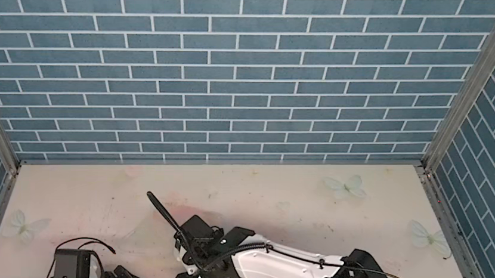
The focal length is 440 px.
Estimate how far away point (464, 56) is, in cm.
102.0
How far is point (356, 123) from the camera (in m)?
1.175
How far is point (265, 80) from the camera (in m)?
1.072
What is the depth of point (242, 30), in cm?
96.8
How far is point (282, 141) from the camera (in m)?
1.221
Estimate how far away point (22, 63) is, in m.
1.026
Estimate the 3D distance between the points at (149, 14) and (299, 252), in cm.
61.7
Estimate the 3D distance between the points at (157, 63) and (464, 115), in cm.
78.9
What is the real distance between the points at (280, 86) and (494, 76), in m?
0.492
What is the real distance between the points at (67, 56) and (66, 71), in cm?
4.2
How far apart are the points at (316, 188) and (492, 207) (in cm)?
40.7
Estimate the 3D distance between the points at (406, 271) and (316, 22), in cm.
60.0
